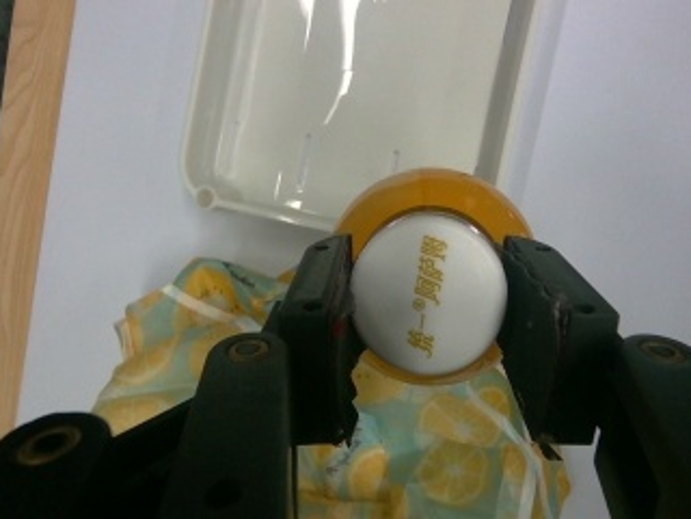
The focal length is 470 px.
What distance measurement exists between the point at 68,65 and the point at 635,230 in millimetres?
432

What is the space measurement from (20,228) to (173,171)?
16.4cm

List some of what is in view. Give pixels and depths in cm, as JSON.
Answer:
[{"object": "white-capped amber plastic bottle", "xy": [426, 284], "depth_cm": 9.4}]

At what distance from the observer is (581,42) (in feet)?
0.941

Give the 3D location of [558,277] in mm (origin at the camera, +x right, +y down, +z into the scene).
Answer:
(39, 3, 83)

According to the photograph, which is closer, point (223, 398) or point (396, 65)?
point (223, 398)

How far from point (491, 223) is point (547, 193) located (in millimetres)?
216

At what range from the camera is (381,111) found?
1.047ft

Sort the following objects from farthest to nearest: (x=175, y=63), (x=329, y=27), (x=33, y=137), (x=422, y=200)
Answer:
(x=33, y=137)
(x=175, y=63)
(x=329, y=27)
(x=422, y=200)

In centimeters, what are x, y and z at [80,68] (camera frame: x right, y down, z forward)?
(-20.3, -14.7, 37.7)

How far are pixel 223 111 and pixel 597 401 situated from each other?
1.050 feet

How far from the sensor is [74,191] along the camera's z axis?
385 mm

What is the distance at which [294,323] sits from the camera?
78 mm

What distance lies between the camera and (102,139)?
1.234 feet

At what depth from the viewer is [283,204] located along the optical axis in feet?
1.116

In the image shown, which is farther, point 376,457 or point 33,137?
point 33,137

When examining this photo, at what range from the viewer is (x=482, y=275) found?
0.092m

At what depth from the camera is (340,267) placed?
0.095 meters
